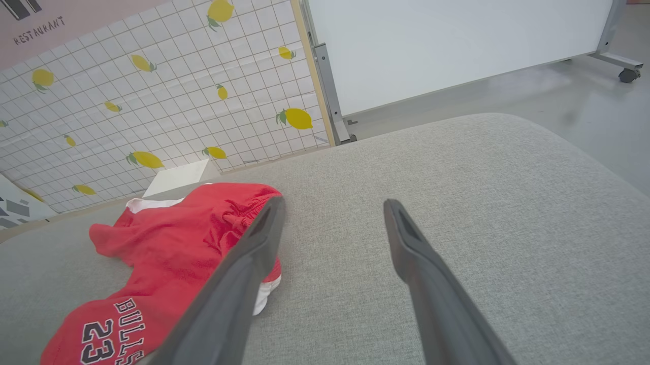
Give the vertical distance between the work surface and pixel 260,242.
153 millimeters

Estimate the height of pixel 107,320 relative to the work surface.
20 millimeters

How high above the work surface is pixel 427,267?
143 millimeters

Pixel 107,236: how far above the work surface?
32 millimeters

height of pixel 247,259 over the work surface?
154 millimeters

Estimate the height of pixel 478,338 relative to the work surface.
146 millimeters

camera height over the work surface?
215 millimeters

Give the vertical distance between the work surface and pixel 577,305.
0 millimeters

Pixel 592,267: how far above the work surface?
0 millimeters

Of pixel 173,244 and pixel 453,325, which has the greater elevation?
pixel 453,325

